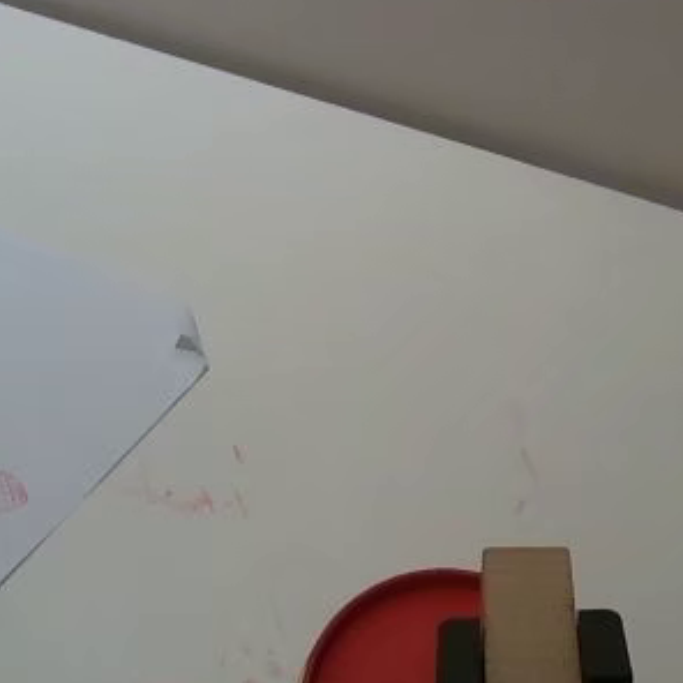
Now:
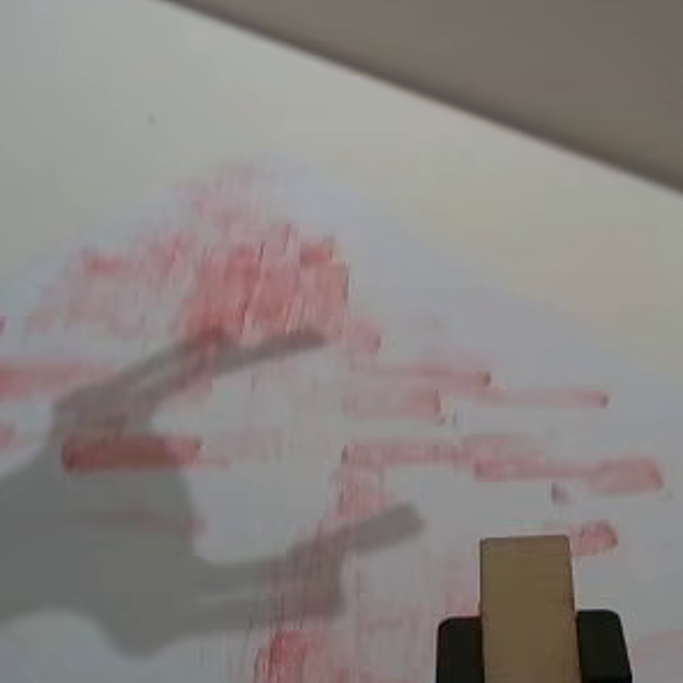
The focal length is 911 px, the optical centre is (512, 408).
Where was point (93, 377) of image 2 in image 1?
out of view
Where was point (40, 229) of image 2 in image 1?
out of view
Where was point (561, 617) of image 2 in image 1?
on the gripper
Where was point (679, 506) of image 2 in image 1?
out of view
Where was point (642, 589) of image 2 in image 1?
out of view
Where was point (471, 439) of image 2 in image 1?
out of view
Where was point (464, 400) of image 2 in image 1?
out of view
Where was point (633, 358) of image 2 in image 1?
out of view
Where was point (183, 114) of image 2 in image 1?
out of view
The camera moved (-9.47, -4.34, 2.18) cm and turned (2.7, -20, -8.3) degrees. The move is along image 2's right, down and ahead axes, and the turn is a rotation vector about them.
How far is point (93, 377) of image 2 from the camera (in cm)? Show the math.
Same point in image 1: out of view, so can't triangulate
Depth by eye: about 28.5 cm
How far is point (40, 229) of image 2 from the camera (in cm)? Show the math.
Same point in image 1: out of view, so can't triangulate
Depth by eye: about 33.1 cm
